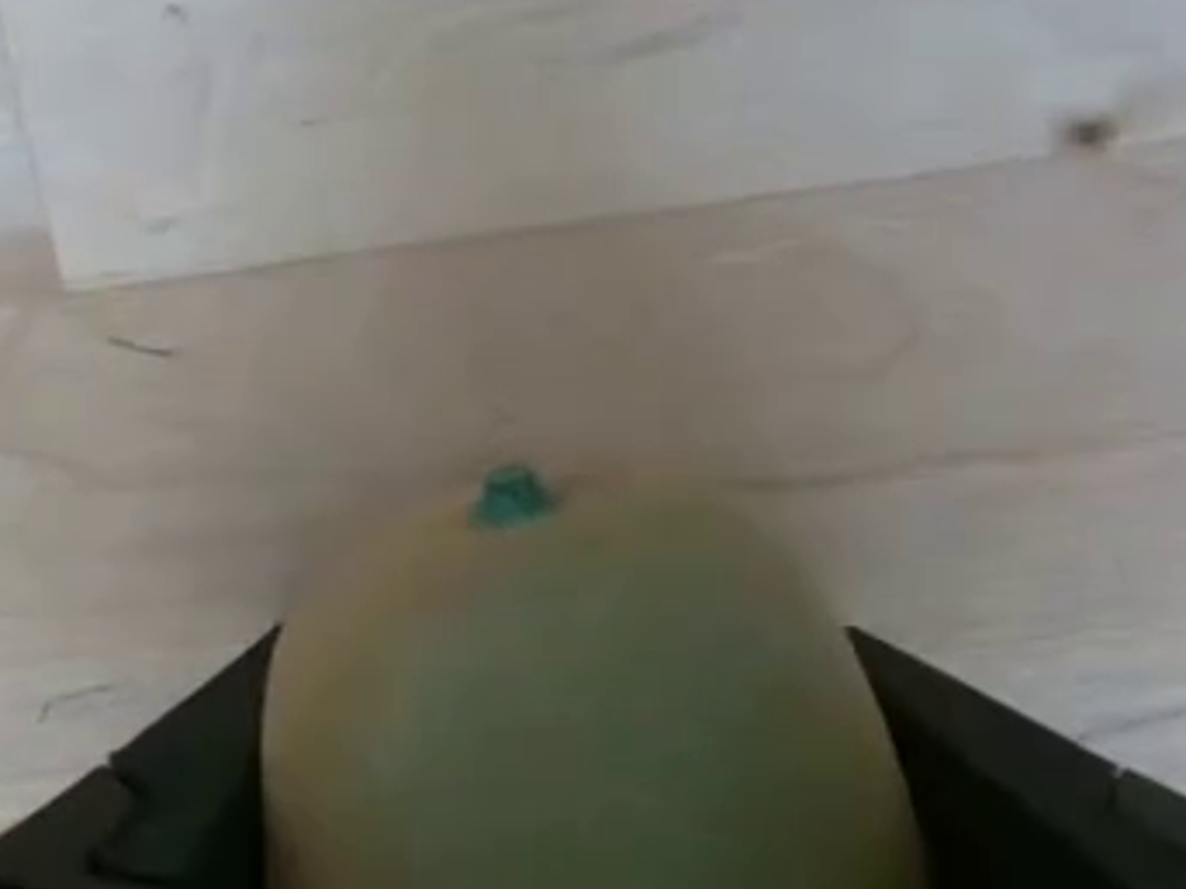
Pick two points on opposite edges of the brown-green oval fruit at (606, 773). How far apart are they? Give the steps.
True size ≈ 4.6 cm
Edge pixels: (264, 773), (900, 773)
Size in the image = 900 - 264 = 636 px
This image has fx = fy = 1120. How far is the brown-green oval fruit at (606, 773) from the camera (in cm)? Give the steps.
Distance = focal length * true size / size in the image = 1120 * 4.6 / 636 = 8.1 cm
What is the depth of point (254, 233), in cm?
10.3
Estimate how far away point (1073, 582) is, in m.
0.118
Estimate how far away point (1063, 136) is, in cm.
10.5
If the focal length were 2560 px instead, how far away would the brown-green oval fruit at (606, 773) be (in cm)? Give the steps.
Distance = focal length * true size / size in the image = 2560 * 4.6 / 636 = 18.5 cm
